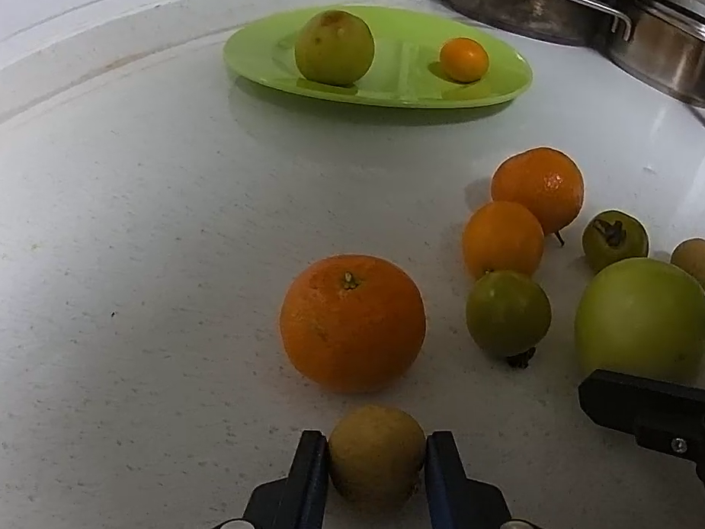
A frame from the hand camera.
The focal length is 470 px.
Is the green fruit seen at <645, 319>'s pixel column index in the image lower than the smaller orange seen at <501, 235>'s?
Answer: no
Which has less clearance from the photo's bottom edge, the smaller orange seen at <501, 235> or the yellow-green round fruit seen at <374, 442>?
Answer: the yellow-green round fruit
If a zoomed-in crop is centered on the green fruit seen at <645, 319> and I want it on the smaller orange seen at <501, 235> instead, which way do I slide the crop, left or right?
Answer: left
